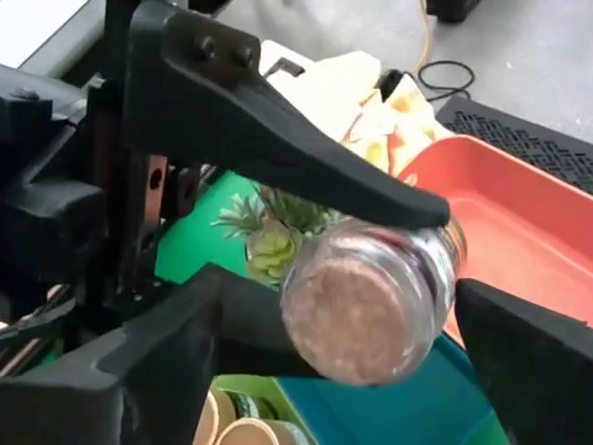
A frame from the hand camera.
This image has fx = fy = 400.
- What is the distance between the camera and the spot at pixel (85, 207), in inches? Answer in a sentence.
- From the lens, the spot at pixel (85, 207) is about 4.4 in away.
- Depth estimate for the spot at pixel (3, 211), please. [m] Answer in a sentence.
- From the lens, the spot at pixel (3, 211) is about 0.105 m away.
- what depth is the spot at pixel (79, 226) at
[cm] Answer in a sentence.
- The distance from the camera to the spot at pixel (79, 226) is 11.2 cm.
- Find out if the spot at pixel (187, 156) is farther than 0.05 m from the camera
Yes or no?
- yes
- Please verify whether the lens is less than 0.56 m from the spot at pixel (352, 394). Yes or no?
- yes
